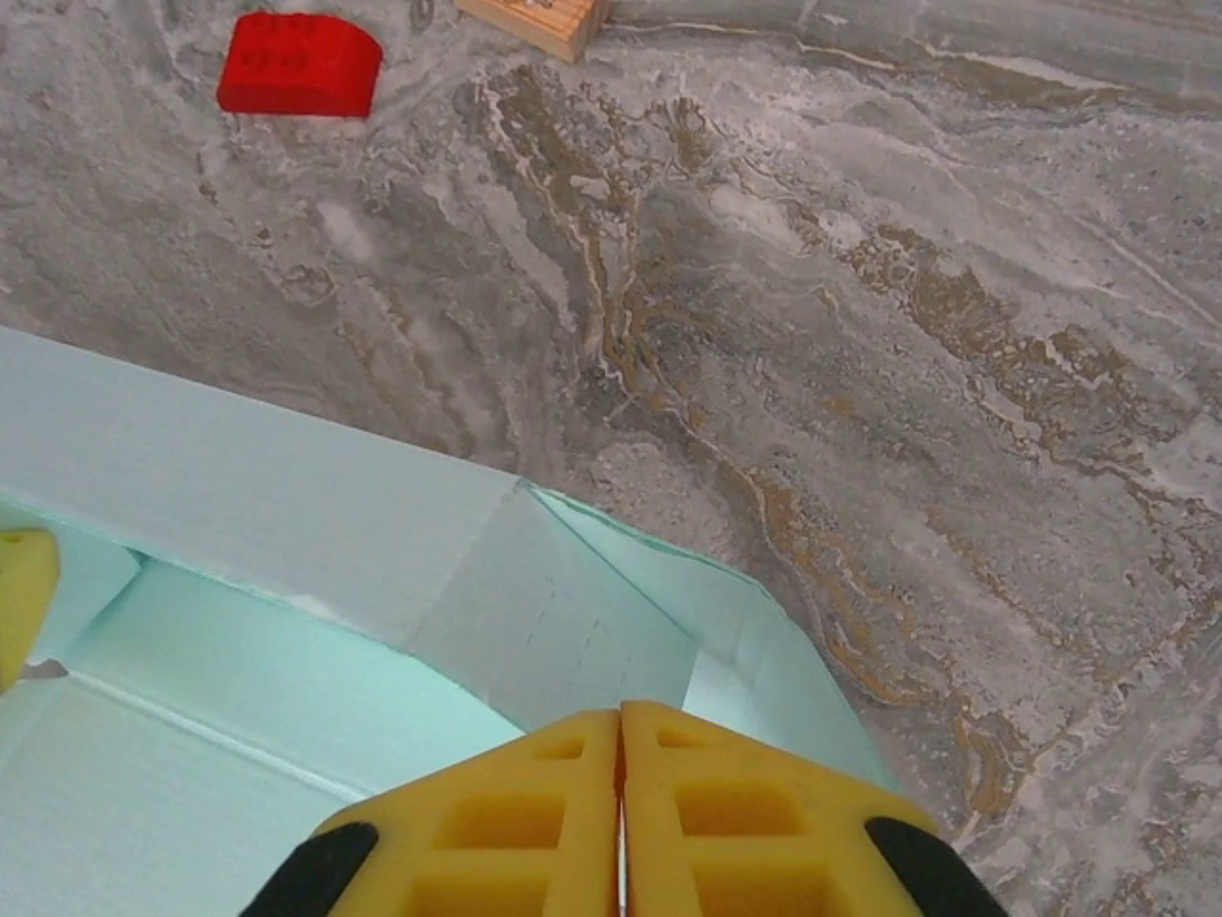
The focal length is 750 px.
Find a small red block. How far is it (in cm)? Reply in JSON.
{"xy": [294, 62], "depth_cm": 28.7}
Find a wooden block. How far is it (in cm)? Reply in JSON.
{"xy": [562, 27], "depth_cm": 28.1}
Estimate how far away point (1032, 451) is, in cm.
24.3
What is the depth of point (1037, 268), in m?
0.256
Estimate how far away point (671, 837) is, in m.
0.062
